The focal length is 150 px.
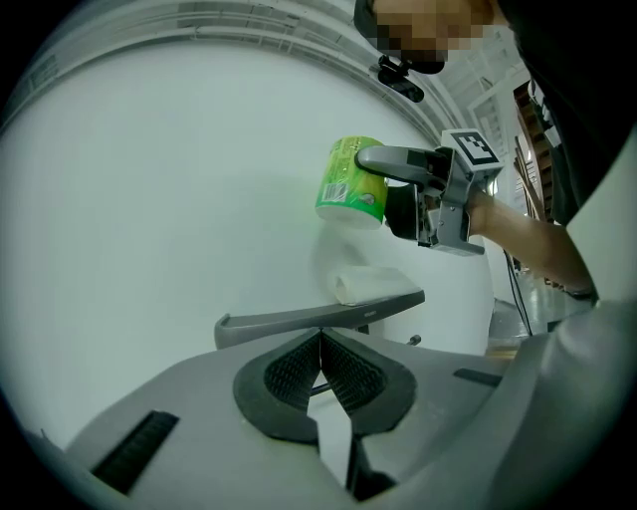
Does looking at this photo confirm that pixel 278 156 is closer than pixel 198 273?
No

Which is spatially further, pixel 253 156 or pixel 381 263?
pixel 381 263

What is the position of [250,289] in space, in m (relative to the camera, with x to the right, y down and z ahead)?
(-0.094, 0.047, 0.191)

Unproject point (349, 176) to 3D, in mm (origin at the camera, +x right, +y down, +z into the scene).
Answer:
(33, -86, 154)

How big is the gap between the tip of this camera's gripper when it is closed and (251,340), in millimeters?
61

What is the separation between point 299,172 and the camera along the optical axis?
11.05 inches

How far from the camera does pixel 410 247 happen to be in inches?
15.74

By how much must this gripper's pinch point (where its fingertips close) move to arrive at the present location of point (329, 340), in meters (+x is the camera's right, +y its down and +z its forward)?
(-0.001, 0.003, -0.019)

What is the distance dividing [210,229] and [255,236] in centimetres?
6.6

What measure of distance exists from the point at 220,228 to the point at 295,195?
0.139 m

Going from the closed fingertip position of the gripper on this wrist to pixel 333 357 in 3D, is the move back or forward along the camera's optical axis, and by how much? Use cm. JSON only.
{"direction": "back", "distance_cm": 2.5}

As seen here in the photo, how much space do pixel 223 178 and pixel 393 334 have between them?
44.8 centimetres

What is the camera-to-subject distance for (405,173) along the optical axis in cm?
14.0

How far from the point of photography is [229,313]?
170 mm

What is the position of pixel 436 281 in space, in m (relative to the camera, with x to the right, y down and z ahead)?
(0.405, 0.093, 0.440)

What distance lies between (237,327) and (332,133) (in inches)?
20.33

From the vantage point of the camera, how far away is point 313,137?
334 mm

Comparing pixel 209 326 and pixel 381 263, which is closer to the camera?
pixel 209 326

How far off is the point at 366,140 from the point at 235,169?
21.5 cm

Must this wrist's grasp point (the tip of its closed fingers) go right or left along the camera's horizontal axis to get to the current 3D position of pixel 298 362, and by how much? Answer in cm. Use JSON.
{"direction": "left", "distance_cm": 2.0}

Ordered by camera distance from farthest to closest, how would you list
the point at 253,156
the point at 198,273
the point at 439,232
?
the point at 253,156 → the point at 198,273 → the point at 439,232

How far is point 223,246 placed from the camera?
0.613ft

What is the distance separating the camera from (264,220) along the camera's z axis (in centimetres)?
22.4

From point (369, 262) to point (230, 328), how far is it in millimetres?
272

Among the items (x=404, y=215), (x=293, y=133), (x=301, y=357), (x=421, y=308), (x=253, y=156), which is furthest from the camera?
(x=421, y=308)

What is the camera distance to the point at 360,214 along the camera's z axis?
16.3 centimetres

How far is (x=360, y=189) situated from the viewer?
0.153 m
